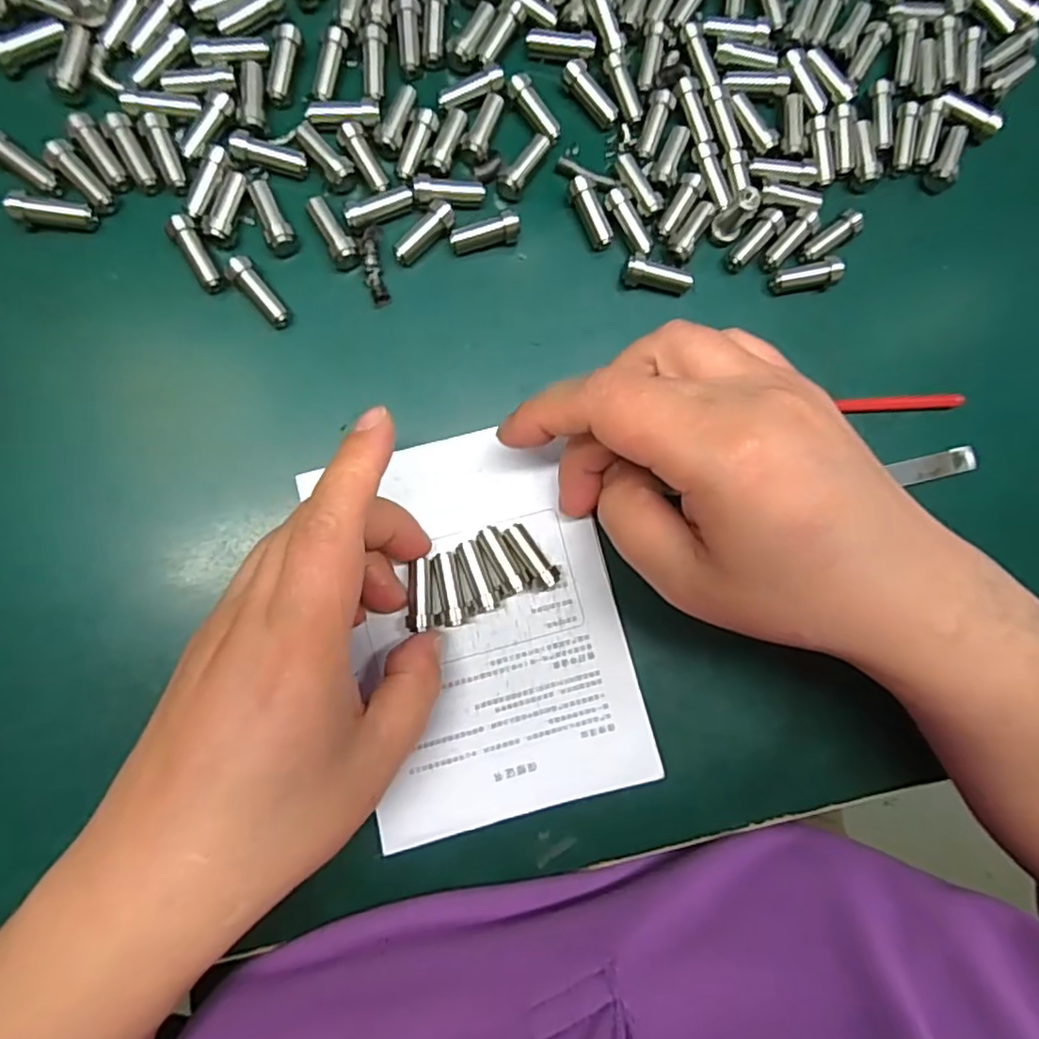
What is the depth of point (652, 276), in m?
0.250
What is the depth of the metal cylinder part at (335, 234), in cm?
24.2
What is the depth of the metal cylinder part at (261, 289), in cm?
23.7
